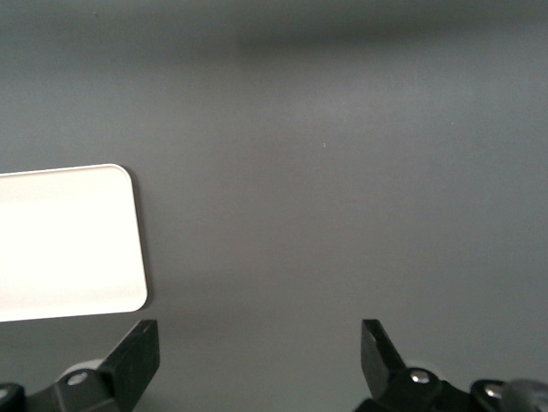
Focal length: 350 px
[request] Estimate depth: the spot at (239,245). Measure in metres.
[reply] 0.602 m or so.
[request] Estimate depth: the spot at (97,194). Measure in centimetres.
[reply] About 59.4 cm from the camera.
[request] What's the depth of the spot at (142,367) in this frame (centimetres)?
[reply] Looks like 12.6 cm.
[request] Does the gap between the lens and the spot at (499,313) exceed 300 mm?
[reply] yes
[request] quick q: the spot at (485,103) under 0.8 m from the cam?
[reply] yes
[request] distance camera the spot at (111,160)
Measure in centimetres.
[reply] 58.7 cm, roughly.
